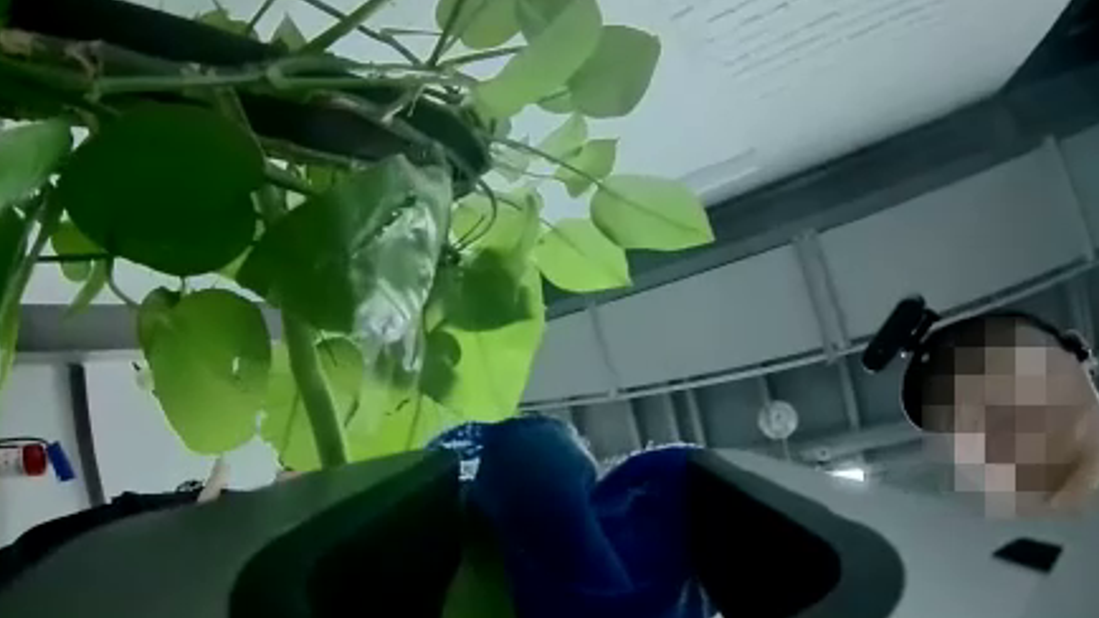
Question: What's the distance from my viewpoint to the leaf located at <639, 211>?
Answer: Depth: 48.3 centimeters.

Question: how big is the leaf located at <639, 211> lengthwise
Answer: It's about 14.6 centimeters long.

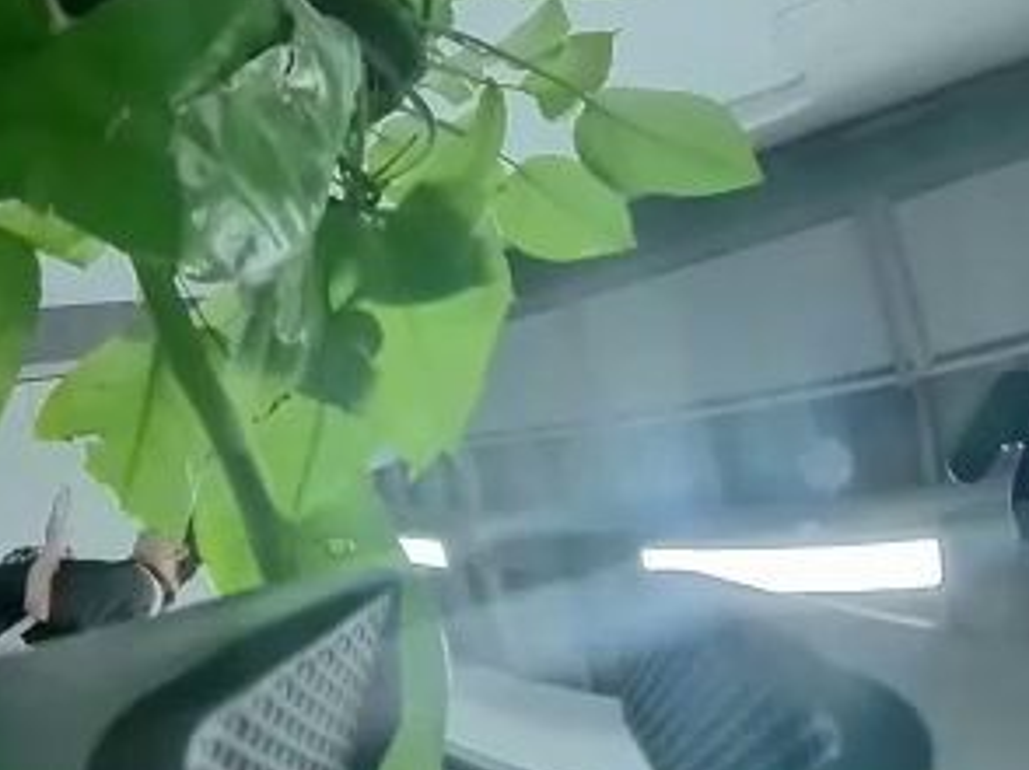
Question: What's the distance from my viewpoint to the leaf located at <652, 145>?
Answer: Depth: 42.8 centimeters.

